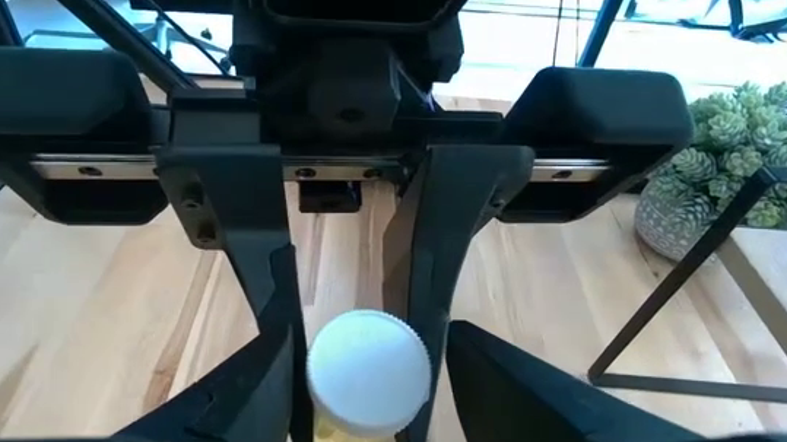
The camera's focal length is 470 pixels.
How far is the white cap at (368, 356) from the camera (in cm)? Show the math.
Real size ≈ 2.6 cm
Edges: (368, 309), (368, 436)
Apparent size = 436 - 309 = 127 px
Distance = focal length × real size / apparent size = 470 × 2.6 / 127 = 9.6 cm
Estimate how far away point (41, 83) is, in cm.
10.3
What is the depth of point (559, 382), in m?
0.074
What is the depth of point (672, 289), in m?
0.260
